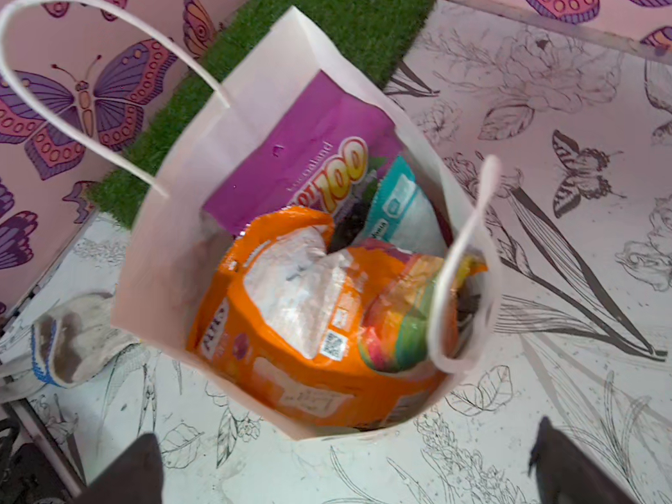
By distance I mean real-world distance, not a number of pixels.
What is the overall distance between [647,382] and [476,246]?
271 mm

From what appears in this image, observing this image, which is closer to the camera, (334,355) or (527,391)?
(334,355)

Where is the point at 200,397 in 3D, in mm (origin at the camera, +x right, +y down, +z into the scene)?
(-147, 145, 490)

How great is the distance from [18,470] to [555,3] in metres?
0.81

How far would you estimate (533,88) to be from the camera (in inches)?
19.19

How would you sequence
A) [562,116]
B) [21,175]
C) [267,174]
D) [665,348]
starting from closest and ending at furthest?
1. [267,174]
2. [665,348]
3. [562,116]
4. [21,175]

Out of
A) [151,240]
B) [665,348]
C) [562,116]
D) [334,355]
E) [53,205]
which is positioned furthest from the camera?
[53,205]

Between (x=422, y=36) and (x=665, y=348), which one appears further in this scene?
(x=422, y=36)

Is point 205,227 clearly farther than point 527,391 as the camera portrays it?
No

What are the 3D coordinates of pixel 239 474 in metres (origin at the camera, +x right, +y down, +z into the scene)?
(-0.095, 0.203, 0.453)

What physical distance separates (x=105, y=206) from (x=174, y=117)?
0.15 metres

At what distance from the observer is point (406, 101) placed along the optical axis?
0.53 meters

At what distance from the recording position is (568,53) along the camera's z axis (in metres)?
0.49

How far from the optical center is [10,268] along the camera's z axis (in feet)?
2.09

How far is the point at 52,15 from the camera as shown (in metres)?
0.52

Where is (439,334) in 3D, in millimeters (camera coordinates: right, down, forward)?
(48, 34, 203)

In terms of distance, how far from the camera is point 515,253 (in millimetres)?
437

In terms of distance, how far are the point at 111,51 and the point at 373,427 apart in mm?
597

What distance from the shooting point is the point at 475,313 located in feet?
0.74

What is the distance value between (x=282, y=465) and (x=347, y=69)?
351 millimetres

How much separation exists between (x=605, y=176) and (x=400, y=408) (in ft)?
1.14

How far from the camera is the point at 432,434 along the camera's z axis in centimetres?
41.0

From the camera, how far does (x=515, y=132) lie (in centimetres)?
47.6
